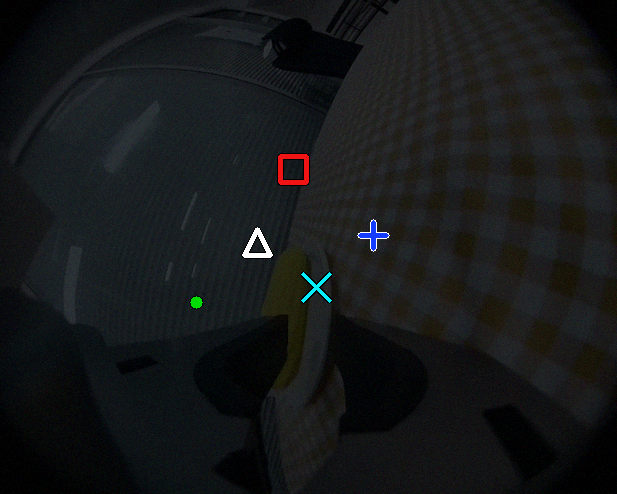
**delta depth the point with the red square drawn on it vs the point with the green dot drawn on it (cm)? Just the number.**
15.0

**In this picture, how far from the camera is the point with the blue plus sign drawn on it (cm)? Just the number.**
10.7

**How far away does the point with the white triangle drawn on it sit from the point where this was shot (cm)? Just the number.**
41.6

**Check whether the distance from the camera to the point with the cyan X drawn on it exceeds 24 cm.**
nope

